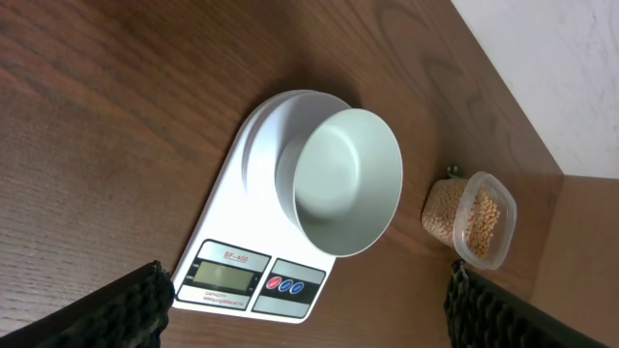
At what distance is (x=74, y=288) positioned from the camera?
218mm

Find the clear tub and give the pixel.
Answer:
[471, 219]

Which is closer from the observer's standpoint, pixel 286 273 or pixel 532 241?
pixel 286 273

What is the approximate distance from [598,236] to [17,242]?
1054mm

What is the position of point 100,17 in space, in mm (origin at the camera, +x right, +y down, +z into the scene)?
(-142, -105, 208)

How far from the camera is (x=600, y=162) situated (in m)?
0.73

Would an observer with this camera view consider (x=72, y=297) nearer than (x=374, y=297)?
Yes

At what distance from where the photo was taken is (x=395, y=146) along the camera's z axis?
0.909ft

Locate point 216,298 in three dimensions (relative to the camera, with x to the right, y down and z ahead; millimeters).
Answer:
(-82, 105, 266)

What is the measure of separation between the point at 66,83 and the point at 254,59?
139 mm

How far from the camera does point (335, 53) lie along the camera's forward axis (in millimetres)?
330

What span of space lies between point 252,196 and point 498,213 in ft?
1.37

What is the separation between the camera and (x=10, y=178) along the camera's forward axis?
0.629ft

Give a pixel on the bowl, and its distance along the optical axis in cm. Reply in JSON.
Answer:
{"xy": [348, 179], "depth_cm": 30.7}

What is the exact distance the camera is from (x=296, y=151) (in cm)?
23.1

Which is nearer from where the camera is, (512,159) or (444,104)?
(444,104)

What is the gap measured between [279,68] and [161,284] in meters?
0.24

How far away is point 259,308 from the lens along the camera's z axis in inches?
11.62

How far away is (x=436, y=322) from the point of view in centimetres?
52.6
